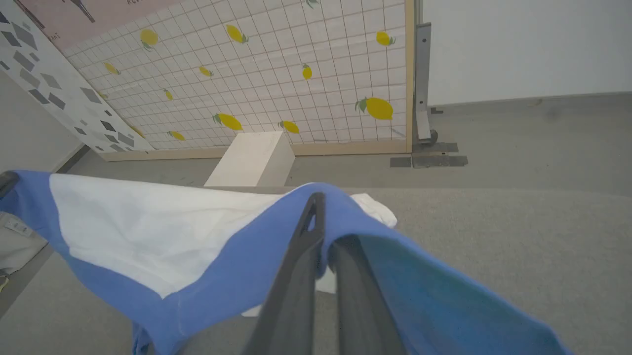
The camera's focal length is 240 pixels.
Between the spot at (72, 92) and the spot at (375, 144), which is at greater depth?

The spot at (72, 92)

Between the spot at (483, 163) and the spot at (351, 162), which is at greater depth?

The spot at (351, 162)

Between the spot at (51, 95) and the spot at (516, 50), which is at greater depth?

The spot at (51, 95)

